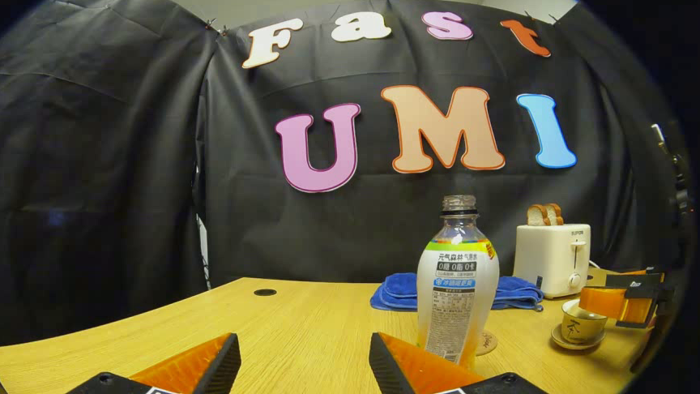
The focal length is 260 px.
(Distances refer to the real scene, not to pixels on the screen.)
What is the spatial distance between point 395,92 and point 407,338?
865 millimetres

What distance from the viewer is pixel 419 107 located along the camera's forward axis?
0.849 m

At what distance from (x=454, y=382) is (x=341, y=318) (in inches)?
15.50

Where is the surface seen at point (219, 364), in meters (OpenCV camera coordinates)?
(-0.056, 0.086, 0.083)

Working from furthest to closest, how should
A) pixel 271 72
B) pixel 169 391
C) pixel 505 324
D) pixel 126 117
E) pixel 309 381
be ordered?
pixel 271 72 > pixel 126 117 > pixel 505 324 > pixel 309 381 > pixel 169 391

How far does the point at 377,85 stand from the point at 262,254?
808 millimetres

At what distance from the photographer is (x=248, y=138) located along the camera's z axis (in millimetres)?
919

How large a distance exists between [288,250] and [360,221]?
26.5 centimetres

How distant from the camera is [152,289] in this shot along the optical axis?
1.903 ft

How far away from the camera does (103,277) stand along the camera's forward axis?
44.3cm

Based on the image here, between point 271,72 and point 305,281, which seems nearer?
point 305,281

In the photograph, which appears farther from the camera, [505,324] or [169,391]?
[505,324]

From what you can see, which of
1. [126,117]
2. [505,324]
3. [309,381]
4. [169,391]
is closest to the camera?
[169,391]

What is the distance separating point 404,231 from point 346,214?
19.5 centimetres

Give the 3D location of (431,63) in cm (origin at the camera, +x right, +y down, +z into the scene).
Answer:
(34.2, -60.4, 87.7)

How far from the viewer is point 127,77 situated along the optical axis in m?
0.590

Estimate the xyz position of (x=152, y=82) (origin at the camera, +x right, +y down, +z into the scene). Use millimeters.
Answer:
(-729, -544, 701)

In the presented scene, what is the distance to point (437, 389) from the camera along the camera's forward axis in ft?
0.236

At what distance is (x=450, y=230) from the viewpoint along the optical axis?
0.645ft

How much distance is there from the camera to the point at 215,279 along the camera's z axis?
2.530 ft

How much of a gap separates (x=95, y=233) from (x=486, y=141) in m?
1.264

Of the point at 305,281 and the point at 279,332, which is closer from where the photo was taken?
the point at 279,332

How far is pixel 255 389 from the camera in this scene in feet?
0.623
